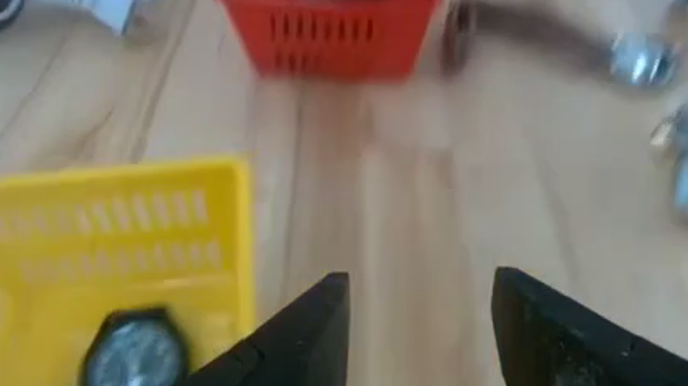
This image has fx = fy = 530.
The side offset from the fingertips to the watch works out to 9.4 centimetres left.
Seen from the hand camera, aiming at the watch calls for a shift down.
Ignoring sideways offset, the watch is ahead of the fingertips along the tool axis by 5.6 centimetres.
